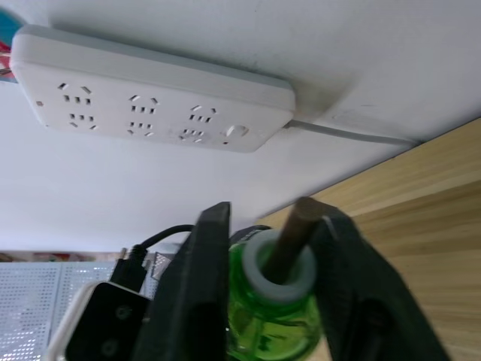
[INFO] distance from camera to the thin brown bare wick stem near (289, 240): 7.4 cm
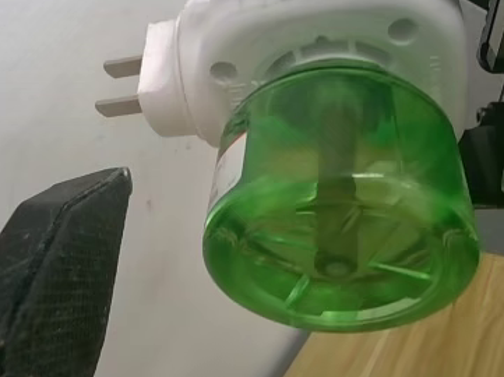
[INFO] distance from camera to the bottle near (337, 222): 8.9 cm
